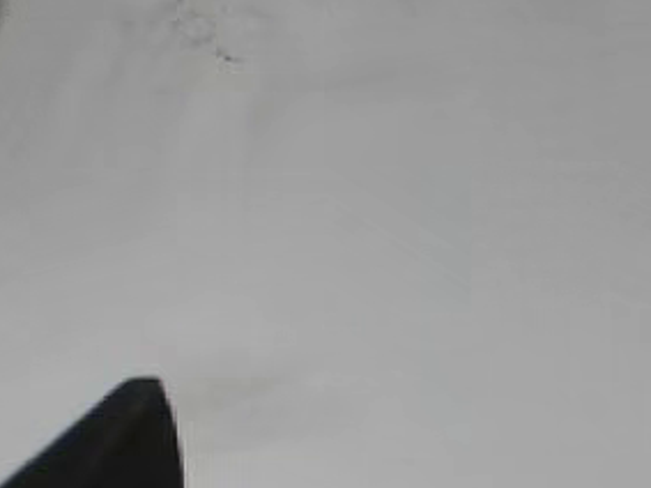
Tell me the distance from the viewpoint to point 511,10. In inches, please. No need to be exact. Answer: 19 in
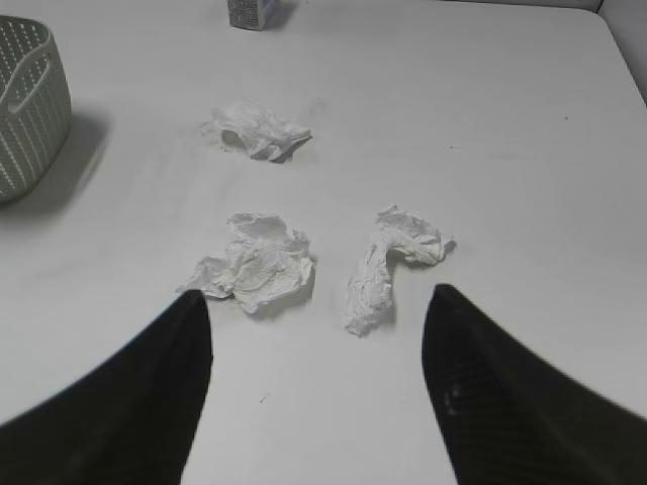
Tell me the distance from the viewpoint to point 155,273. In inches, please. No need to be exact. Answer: 15 in
